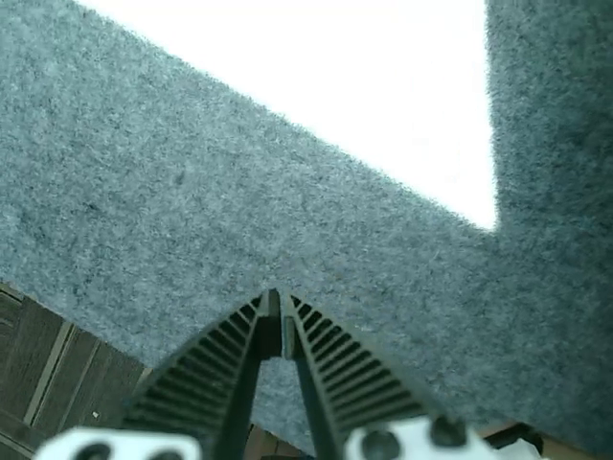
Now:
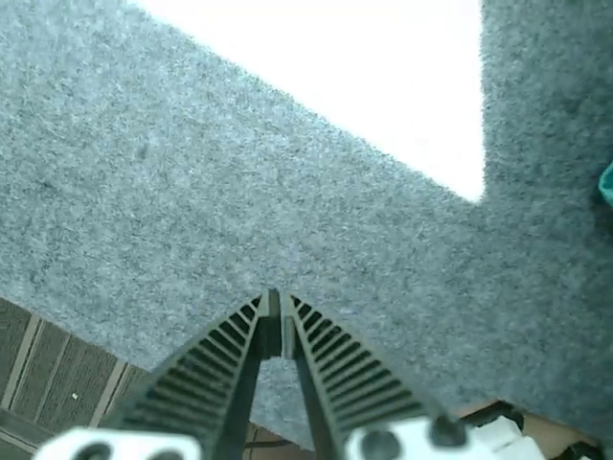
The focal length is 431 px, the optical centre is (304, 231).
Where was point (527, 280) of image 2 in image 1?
[542, 303]
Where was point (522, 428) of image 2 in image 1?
[541, 452]
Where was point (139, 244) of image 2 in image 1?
[173, 262]
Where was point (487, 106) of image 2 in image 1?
[497, 139]
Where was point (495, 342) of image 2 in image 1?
[513, 364]
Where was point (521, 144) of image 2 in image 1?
[532, 173]
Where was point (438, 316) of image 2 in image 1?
[456, 337]
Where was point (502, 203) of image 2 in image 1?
[515, 229]
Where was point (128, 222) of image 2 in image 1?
[165, 242]
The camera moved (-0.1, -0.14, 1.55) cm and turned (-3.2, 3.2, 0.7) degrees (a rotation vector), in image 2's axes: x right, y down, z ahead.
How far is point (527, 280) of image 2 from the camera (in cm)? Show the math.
In image 1: (542, 303)
Lens distortion: small
Corrected for the turn = (542, 303) rotated by (3.2, -3.2, -0.7) degrees = (511, 274)
Shift in x = 511 - 527 = -16 px
Pixels from centre = 511 - 304 = 207 px
Depth = (focal length * move right - pixels from centre * move ahead) / shift = (431 * (-0.1) - 207 * 1.55) / (-16) = (-43.1 - 320.85) / (-16) = -363.95 / (-16) = 22.7 cm
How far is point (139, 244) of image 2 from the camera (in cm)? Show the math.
In image 1: (173, 262)
Lens distortion: small
Corrected for the turn = (173, 262) rotated by (3.2, -3.2, -0.7) degrees = (147, 240)
Shift in x = 147 - 139 = 8 px, too small to triangulate
Estimated depth ~ 24.0 cm
